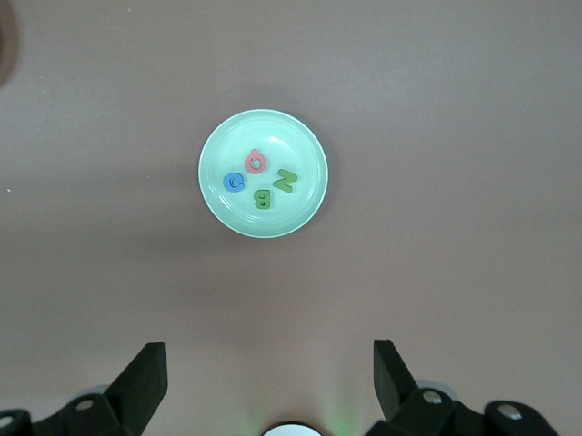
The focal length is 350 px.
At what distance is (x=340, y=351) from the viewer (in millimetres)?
645

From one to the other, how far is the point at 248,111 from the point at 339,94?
0.456ft

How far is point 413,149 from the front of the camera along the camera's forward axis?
0.547 m

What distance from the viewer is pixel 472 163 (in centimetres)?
55.1

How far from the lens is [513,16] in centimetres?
49.5

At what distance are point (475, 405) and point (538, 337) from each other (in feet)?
0.583

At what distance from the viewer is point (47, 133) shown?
0.552 metres

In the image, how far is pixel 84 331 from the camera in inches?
25.38

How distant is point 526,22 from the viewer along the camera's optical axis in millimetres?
497

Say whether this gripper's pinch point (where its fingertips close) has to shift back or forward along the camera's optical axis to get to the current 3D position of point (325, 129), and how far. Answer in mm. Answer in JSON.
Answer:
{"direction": "forward", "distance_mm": 379}

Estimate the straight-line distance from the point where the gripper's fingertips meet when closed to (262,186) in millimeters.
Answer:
419

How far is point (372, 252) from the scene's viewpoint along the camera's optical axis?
0.593m

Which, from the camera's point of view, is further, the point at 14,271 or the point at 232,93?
the point at 14,271

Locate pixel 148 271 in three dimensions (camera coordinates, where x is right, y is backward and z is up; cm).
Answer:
(-25.2, -61.1, -9.0)

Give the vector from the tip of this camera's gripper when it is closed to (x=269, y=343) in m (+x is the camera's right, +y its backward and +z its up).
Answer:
(-0.032, -0.480, -0.169)

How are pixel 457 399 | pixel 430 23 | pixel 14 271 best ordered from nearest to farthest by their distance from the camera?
1. pixel 430 23
2. pixel 14 271
3. pixel 457 399

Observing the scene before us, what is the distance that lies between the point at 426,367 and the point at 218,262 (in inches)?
16.85

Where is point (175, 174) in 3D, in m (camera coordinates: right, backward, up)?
(-0.189, -0.566, 0.072)

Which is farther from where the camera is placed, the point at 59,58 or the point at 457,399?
the point at 457,399

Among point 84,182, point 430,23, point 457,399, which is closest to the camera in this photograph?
point 430,23

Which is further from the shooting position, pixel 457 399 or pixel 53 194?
pixel 457 399

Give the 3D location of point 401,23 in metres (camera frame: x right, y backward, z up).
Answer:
(0.155, -0.501, 0.282)

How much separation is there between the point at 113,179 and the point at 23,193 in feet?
0.517

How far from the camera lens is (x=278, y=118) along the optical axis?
529 millimetres

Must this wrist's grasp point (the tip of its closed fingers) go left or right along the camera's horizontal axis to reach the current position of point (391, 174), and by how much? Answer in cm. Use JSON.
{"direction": "right", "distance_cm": 16.7}

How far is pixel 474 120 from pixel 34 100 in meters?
0.678

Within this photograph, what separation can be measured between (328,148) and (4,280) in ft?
2.020
